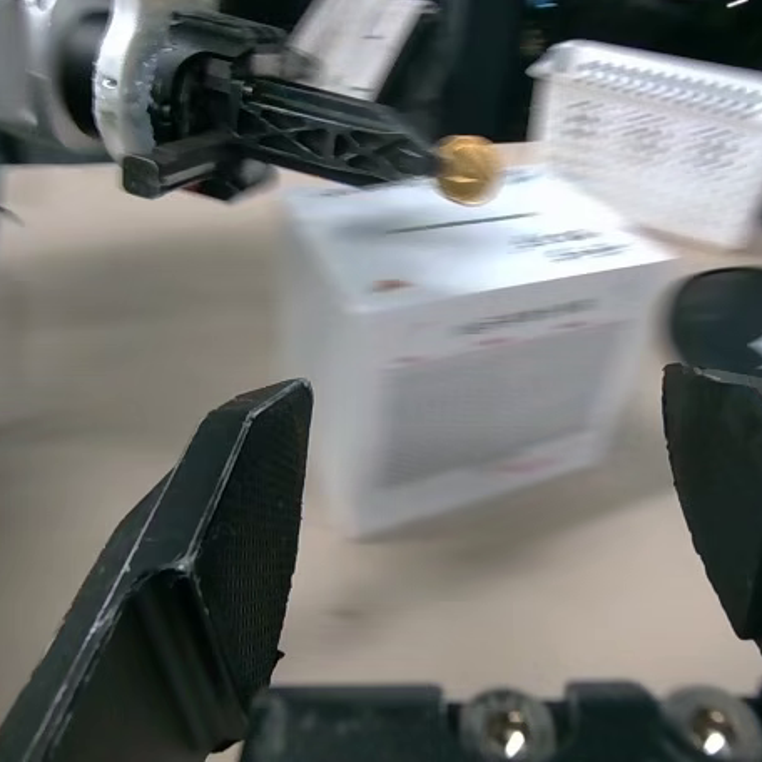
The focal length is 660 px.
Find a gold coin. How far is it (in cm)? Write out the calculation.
Position in the image: (468, 171)
Endpoints: (469, 136), (469, 204)
Span in the image = 204 - 136 = 68 px
True span ≈ 2.8 cm
Distance = focal length * true span / span in the image = 660 * 2.8 / 68 = 27.2 cm
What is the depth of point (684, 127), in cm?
58.2
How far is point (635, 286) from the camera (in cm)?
31.5
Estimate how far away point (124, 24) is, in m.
0.22
